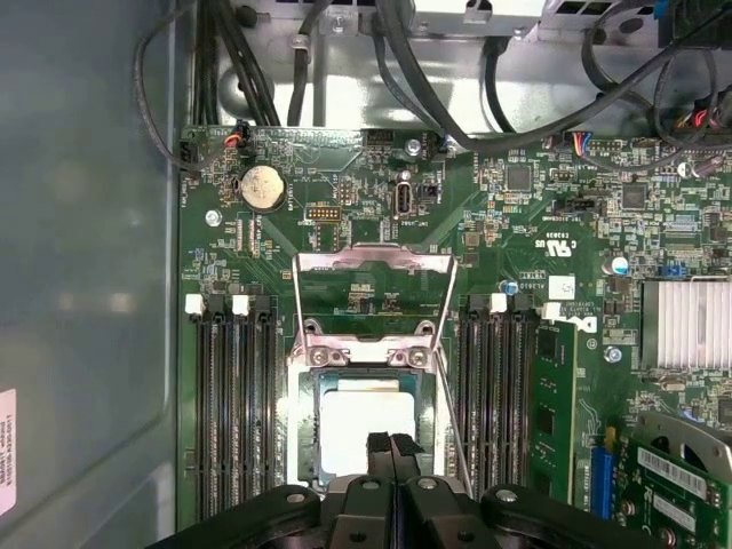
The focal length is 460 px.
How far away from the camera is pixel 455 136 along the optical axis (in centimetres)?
19.4

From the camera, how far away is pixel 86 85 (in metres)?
0.140

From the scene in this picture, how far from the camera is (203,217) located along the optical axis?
21.5cm

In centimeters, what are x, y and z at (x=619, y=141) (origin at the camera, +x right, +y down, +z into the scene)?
(12.6, -6.8, 22.2)

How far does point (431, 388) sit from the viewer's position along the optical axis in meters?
0.216

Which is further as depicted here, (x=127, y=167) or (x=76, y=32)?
(x=127, y=167)

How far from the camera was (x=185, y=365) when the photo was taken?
21.3 centimetres

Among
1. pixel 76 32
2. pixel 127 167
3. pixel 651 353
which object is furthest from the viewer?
pixel 651 353

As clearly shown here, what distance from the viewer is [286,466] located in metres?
0.216

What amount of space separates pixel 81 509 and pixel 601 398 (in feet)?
0.727

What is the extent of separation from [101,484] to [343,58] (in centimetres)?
21.3

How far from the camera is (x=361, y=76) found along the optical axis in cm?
23.0

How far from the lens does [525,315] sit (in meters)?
0.214

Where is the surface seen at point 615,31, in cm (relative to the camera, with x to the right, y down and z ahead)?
(13.3, -13.1, 23.6)

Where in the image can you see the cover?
[373, 261]

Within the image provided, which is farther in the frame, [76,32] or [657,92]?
[657,92]

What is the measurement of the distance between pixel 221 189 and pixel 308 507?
0.510ft

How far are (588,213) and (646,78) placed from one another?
7.3cm

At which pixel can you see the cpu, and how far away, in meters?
(363, 419), 0.210 meters
